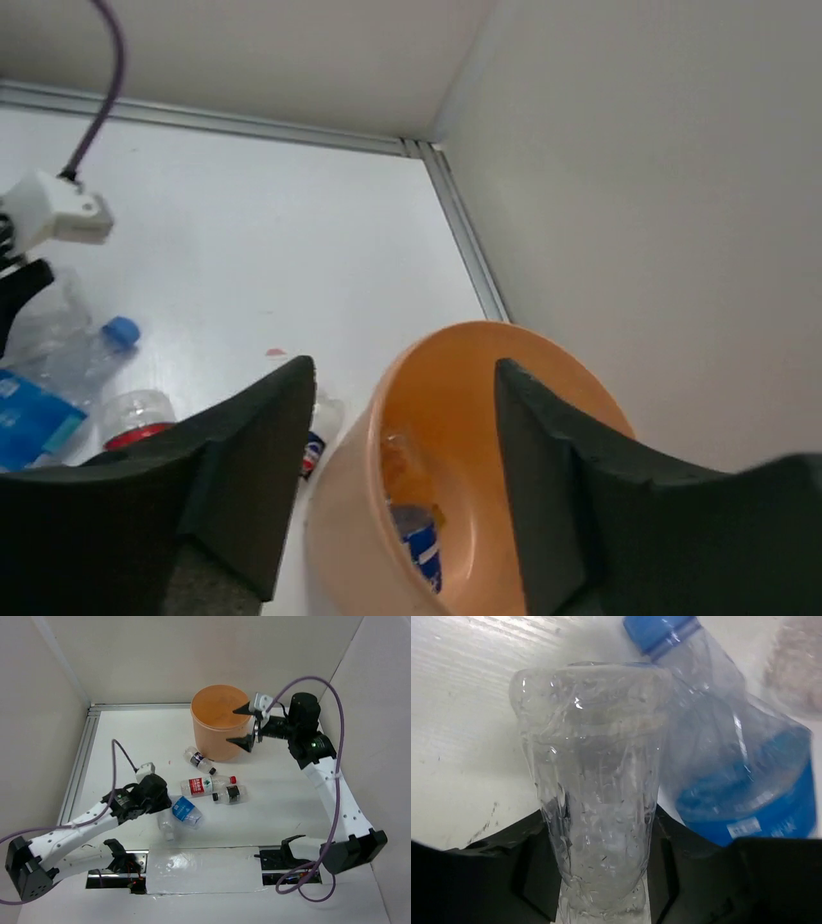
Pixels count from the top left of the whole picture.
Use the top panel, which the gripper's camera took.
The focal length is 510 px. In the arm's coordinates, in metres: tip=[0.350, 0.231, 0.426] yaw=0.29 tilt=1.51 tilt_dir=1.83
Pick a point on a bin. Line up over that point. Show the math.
Bin: at (335, 526)
Going straight down, the gripper lands at: (223, 568)
Error right in the image: about 0.062 m
Error up in the image: about 0.016 m
Image right, in the arm's axes = (cos(yaw), sin(yaw)) = (cos(0.29), sin(0.29)) = (0.958, 0.286)
Image up, in the arm's axes = (-sin(yaw), cos(yaw)) = (-0.286, 0.958)
Move = error right * image right + error up * image up = 0.062 * (0.958, 0.286) + 0.016 * (-0.286, 0.958) = (0.055, 0.033) m
Target = tip + move = (0.350, 0.231) + (0.055, 0.033) = (0.405, 0.264) m
Distance to move = sqrt(0.055^2 + 0.033^2) = 0.064 m
Lined up before moving (within 0.02 m)? 0.064 >= 0.02, so no
